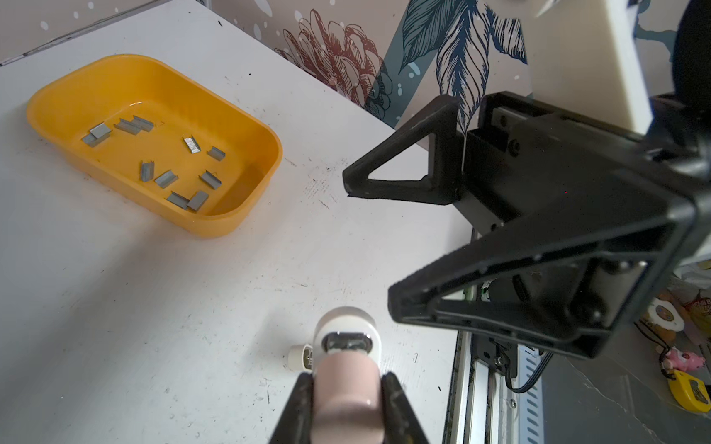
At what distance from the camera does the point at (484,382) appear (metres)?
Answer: Looks like 0.390 m.
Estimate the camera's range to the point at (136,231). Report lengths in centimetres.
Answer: Roughly 31.6 cm.
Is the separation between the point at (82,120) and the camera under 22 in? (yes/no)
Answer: Yes
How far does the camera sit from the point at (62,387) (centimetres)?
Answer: It's roughly 23.5 cm from the lens.
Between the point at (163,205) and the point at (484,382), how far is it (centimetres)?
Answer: It comes to 45.0 cm.
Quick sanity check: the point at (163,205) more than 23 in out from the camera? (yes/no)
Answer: No
